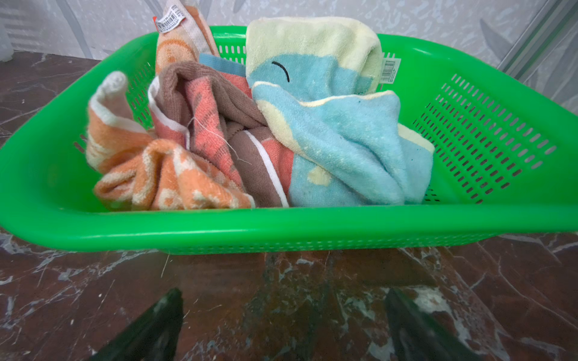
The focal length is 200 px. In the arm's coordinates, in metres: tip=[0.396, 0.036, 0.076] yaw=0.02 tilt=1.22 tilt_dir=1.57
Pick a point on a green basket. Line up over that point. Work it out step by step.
Green basket: pixel (502, 136)
Going straight down, the gripper lands at: (274, 329)
Error right in the picture ≈ 0.209 m
Error up in the picture ≈ 0.129 m
Picture right, in the arm's axes = (cos(yaw), sin(yaw)) = (cos(0.02), sin(0.02)) = (1.000, 0.020)
Picture up, in the arm's axes = (-sin(yaw), cos(yaw)) = (-0.020, 1.000)
Move = error right × picture right + error up × picture up = 0.209 × (1.000, 0.020) + 0.129 × (-0.020, 1.000) = (0.206, 0.133) m
Goal = tip + move = (0.396, 0.036) + (0.206, 0.133) = (0.602, 0.169) m
Length of the move = √(0.206² + 0.133²) = 0.245 m
Lined up before the move (within 0.02 m)? 0.245 ≥ 0.02, so no
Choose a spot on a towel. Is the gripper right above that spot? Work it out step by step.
Towel: pixel (362, 161)
Going straight down, the gripper lands at: (274, 329)
Error right in the picture ≈ 0.065 m
Error up in the picture ≈ 0.091 m
Picture right, in the arm's axes = (cos(yaw), sin(yaw)) = (cos(0.02), sin(0.02)) = (1.000, 0.020)
Picture up, in the arm's axes = (-sin(yaw), cos(yaw)) = (-0.020, 1.000)
Move = error right × picture right + error up × picture up = 0.065 × (1.000, 0.020) + 0.091 × (-0.020, 1.000) = (0.063, 0.092) m
Goal = tip + move = (0.396, 0.036) + (0.063, 0.092) = (0.459, 0.128) m
Length of the move = √(0.063² + 0.092²) = 0.112 m
Lined up (within 0.02 m)? 0.112 ≥ 0.02, so no
